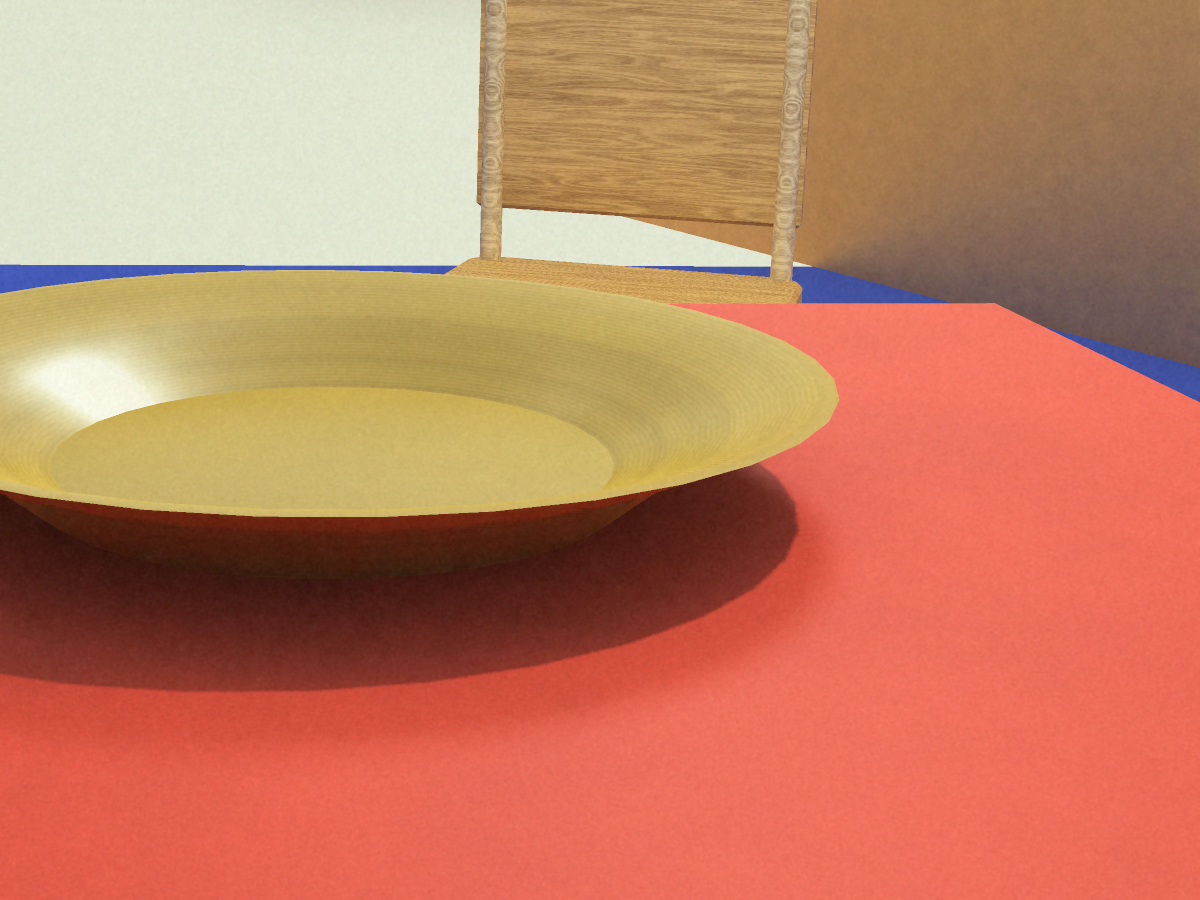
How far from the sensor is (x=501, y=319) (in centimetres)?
35.1

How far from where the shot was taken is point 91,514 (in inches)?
9.22

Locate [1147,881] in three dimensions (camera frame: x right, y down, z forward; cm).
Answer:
(5.4, 4.2, 17.8)

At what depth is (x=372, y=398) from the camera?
330 millimetres

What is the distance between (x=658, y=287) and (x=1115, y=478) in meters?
1.92

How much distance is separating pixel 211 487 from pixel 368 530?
0.182 feet

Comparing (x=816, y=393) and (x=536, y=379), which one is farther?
(x=536, y=379)

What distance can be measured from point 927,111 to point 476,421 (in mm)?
4481

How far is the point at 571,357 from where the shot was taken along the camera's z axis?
33.7cm

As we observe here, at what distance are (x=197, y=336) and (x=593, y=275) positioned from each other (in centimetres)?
195.2

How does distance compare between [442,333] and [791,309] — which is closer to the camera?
[442,333]

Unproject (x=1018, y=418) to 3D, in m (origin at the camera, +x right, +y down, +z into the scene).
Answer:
(0.081, -0.006, 0.352)

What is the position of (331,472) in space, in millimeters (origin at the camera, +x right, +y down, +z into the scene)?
(-42, 4, 285)

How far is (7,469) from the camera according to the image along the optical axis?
26.6 cm

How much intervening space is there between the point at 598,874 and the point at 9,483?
0.09 m

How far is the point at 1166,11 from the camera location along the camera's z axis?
3987mm

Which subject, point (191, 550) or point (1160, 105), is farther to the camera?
point (1160, 105)

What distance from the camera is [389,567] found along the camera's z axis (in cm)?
24.8

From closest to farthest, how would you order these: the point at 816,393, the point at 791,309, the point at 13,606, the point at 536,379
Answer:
the point at 13,606
the point at 816,393
the point at 536,379
the point at 791,309

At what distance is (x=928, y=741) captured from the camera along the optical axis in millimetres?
207

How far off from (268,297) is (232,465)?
0.247 feet

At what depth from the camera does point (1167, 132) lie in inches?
158.42

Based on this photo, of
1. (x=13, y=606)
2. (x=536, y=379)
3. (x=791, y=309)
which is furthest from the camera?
(x=791, y=309)
